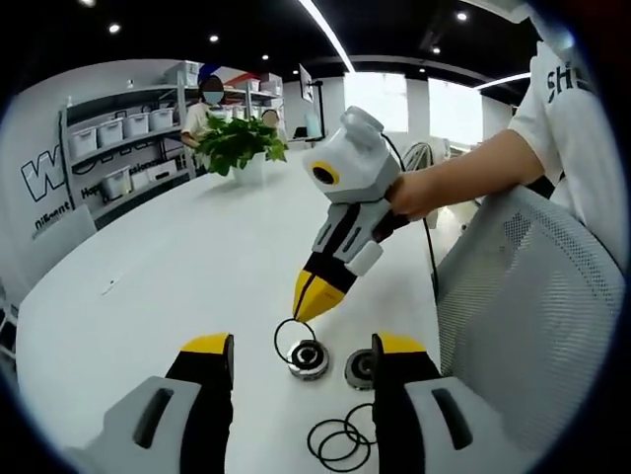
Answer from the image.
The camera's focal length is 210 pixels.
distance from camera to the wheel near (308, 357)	0.18 meters
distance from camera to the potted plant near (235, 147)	0.68 meters
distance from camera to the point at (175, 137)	2.11 meters
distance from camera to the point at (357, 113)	0.15 meters
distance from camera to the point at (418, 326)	0.21 meters
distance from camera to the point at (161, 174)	1.87 meters
